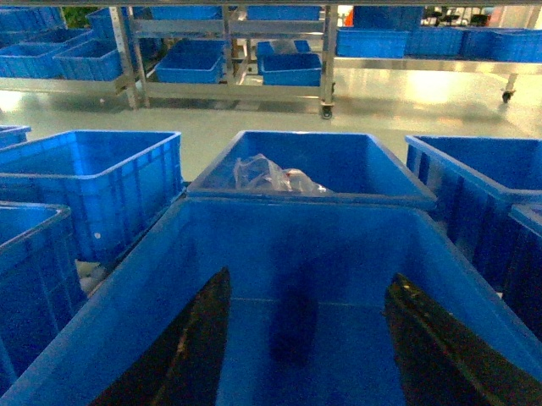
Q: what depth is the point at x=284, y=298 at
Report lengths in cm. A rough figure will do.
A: 51 cm.
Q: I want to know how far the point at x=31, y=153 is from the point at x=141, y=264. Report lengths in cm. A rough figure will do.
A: 67 cm.
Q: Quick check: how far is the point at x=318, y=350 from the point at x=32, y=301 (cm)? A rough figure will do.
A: 34 cm.
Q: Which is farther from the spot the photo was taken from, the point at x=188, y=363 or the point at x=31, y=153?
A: The point at x=31, y=153.
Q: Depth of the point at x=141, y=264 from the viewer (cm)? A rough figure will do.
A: 33 cm.
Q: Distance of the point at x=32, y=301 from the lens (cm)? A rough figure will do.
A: 38 cm.
